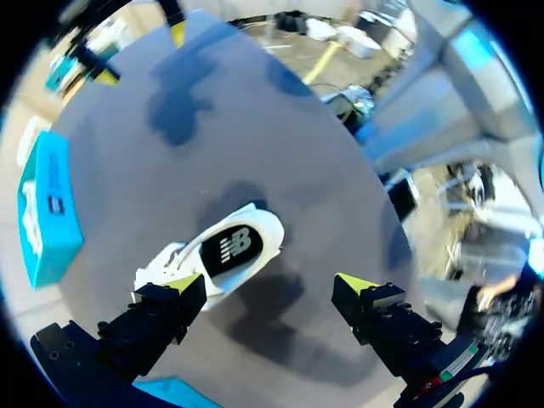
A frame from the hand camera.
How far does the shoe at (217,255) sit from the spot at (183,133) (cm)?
23.4
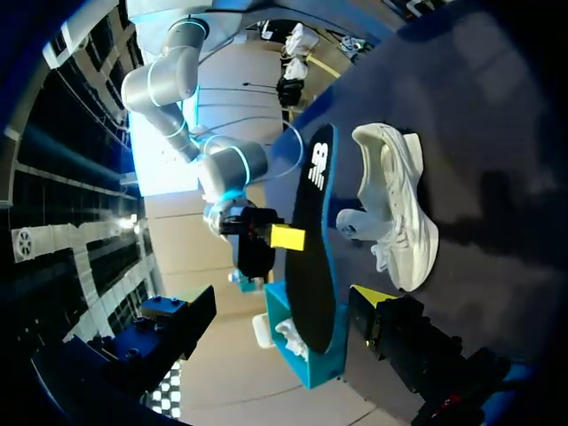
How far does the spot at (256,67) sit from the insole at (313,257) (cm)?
283.8
